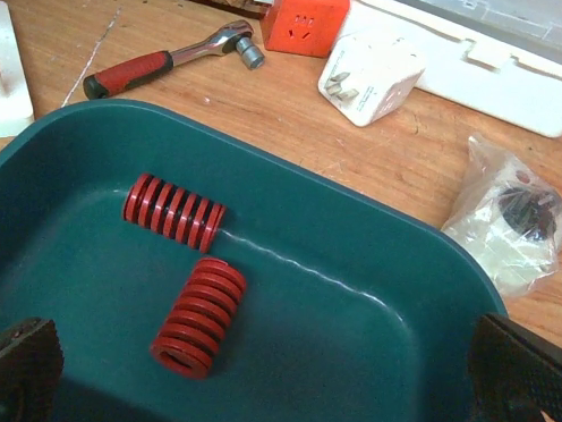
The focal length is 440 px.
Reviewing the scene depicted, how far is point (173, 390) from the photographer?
0.211 metres

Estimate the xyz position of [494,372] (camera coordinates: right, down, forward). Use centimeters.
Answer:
(4.2, 3.2, 9.0)

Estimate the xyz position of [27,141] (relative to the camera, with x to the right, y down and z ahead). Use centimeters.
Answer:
(-11.3, -3.1, 18.9)

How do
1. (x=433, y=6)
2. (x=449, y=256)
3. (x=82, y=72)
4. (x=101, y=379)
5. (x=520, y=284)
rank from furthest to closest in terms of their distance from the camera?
(x=433, y=6), (x=82, y=72), (x=520, y=284), (x=449, y=256), (x=101, y=379)

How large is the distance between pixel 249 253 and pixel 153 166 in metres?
0.076

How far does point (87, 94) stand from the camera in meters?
0.292

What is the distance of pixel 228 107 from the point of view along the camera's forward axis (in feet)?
1.093

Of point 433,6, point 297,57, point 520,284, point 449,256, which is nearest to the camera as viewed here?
point 449,256

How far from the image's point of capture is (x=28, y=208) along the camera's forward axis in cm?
21.0

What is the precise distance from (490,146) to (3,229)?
336 millimetres

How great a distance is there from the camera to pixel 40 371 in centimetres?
8.8

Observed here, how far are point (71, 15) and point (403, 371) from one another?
0.354m

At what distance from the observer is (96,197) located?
0.820 ft

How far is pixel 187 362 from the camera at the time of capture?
0.663 ft

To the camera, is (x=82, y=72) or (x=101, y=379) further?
(x=82, y=72)

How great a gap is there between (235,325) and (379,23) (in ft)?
0.903

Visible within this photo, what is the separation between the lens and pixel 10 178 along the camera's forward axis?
0.187 m

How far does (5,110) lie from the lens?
25.3 centimetres

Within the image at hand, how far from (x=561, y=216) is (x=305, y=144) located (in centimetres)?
18.5

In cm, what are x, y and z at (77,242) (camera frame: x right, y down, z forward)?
(-11.0, 1.7, 23.5)

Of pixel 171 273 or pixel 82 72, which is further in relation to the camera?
pixel 82 72

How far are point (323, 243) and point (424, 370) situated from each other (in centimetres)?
8.8
